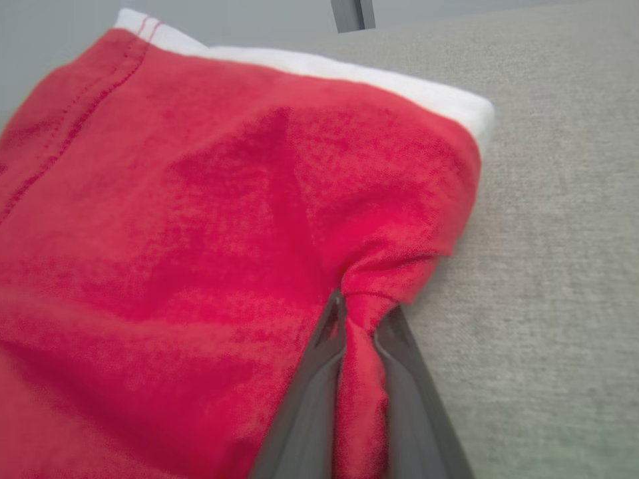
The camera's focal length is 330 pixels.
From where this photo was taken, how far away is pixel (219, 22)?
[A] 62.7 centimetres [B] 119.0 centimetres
[A] 62.7 centimetres
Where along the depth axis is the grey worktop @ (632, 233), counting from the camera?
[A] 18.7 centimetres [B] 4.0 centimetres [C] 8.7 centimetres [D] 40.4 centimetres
[C] 8.7 centimetres
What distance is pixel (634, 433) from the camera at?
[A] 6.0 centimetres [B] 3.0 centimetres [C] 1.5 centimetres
[A] 6.0 centimetres
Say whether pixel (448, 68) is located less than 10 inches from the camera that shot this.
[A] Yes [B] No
[A] Yes
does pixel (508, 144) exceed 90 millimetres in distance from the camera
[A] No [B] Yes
[B] Yes
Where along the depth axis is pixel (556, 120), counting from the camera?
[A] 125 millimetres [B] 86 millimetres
[A] 125 millimetres
